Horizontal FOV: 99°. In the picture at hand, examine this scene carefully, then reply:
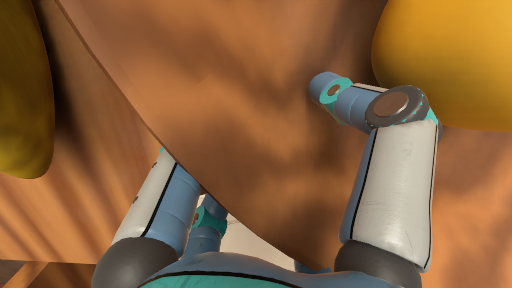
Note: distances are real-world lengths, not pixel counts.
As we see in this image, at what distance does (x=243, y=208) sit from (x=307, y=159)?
0.145 ft

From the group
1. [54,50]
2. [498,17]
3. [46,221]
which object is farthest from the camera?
[46,221]

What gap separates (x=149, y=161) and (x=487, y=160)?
231mm

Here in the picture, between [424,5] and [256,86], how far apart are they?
0.058 m

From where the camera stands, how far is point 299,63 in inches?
4.08

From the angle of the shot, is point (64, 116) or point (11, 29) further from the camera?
point (64, 116)

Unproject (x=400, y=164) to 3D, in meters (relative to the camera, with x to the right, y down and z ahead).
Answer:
(0.032, 0.005, 0.049)

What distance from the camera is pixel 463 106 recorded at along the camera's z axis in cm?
6.9

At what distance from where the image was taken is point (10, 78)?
0.344 ft

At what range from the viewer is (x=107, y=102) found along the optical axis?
0.151 meters

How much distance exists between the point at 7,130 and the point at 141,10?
112 mm

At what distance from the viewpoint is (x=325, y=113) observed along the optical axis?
11.5 centimetres

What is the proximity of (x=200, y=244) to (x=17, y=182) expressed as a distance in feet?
0.706

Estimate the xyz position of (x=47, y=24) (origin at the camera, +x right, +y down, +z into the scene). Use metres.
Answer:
(-0.121, -0.069, 0.127)

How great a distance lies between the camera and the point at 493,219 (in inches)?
5.01

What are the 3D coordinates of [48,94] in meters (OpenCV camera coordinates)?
(-0.121, -0.029, 0.128)

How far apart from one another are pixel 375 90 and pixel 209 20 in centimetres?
5.7

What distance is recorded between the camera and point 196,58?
64 mm

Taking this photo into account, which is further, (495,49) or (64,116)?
(64,116)

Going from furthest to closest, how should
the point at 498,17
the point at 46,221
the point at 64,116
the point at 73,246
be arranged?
the point at 73,246, the point at 46,221, the point at 64,116, the point at 498,17

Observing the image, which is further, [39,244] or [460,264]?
[39,244]

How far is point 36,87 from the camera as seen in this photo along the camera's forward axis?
119mm

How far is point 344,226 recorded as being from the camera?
4.9cm
